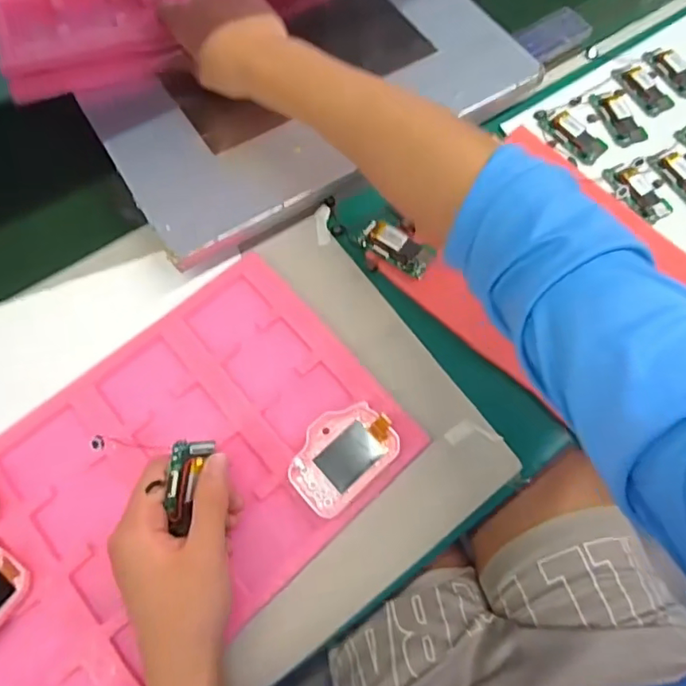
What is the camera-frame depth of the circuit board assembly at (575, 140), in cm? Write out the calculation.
Edge pixels: (538, 111), (596, 161)
Real size parallel to the image plane ≈ 8.1 cm
Size in pixels = √((596 − 538)² + (161 − 111)²) = 77 px
Focal length ≈ 540 px
Depth = focal length × real size ÷ size in pixels = 540 × 8.1 ÷ 77 = 56.8 cm
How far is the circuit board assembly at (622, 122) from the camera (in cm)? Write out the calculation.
Edge pixels: (604, 93), (633, 144)
Real size parallel to the image plane ≈ 6.4 cm
Size in pixels = √((633 − 604)² + (144 − 93)²) = 59 px
Depth = focal length × real size ÷ size in pixels = 540 × 6.4 ÷ 59 = 58.6 cm
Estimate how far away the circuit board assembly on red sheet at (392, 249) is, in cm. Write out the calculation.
Edge pixels: (364, 230), (429, 264)
Real size parallel to the image plane ≈ 6.8 cm
Size in pixels = √((429 − 364)² + (264 − 230)²) = 73 px
Depth = focal length × real size ÷ size in pixels = 540 × 6.8 ÷ 73 = 50.3 cm
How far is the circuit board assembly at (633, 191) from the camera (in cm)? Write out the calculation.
Edge pixels: (619, 165), (664, 218)
Real size parallel to the image plane ≈ 7.1 cm
Size in pixels = √((664 − 619)² + (218 − 165)²) = 70 px
Depth = focal length × real size ÷ size in pixels = 540 × 7.1 ÷ 70 = 54.8 cm
